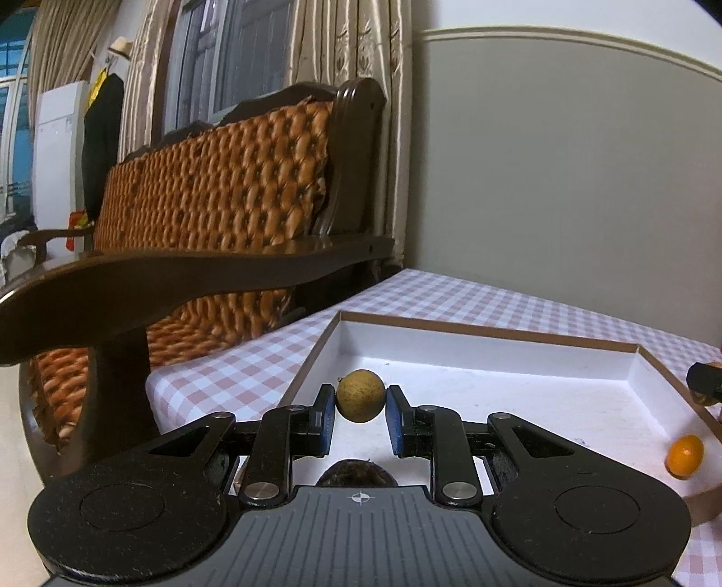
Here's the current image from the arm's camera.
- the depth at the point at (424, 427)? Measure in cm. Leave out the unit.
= 10.2
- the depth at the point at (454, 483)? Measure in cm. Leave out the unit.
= 6.4
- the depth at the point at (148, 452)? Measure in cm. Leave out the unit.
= 6.8
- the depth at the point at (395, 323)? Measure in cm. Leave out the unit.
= 30.8
